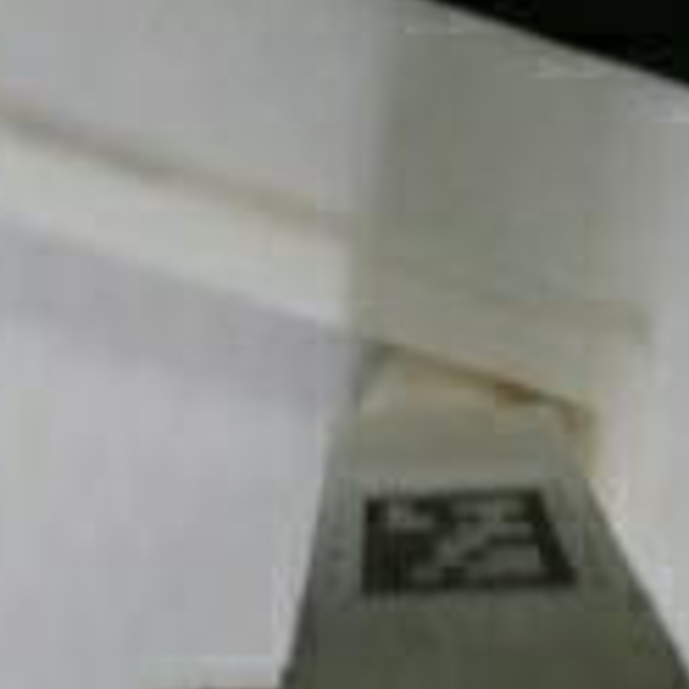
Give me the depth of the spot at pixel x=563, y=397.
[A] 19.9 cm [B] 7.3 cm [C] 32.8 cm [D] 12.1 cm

[D]

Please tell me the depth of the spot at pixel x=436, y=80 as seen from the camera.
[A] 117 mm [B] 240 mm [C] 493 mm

[A]

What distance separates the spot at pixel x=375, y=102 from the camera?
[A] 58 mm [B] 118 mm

[B]

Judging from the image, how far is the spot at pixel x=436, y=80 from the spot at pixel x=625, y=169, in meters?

0.027 m.

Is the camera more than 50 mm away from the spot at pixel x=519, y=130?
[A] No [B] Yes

[B]

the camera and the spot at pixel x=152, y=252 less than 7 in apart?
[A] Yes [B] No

[A]

